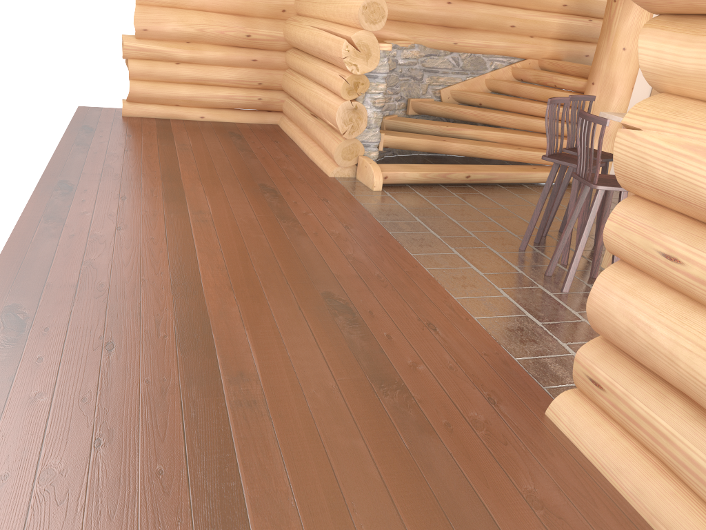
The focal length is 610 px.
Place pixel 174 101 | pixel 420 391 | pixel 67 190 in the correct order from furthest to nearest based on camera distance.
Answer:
pixel 174 101 > pixel 67 190 > pixel 420 391

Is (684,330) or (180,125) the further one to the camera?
(180,125)

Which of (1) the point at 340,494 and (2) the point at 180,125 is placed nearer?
(1) the point at 340,494

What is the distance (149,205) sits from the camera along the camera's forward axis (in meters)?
5.53

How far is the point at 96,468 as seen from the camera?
2492mm

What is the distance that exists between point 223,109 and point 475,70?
3864mm

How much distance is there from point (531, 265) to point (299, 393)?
2.78 m

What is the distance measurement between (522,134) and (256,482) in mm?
6484

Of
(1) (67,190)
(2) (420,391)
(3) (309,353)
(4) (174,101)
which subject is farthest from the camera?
(4) (174,101)

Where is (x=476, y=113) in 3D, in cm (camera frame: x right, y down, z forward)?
(163, -200, 807)

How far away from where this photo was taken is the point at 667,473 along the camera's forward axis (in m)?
2.59

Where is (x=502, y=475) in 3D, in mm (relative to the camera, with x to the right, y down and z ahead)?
(666, 932, 2715)

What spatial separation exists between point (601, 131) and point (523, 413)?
2.14 metres

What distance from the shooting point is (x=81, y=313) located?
11.9 ft

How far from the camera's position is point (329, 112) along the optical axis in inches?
276

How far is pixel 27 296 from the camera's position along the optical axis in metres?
3.75

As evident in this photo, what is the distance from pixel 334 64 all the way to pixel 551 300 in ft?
13.5

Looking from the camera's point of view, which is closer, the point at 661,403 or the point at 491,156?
the point at 661,403

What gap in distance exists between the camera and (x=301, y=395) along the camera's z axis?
311cm

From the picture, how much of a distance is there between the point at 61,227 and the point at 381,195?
10.5 ft

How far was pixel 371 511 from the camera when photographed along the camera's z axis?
244 centimetres

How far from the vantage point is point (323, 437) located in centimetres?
283

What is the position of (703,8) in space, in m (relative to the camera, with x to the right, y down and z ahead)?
(1.40, -1.02, 2.43)
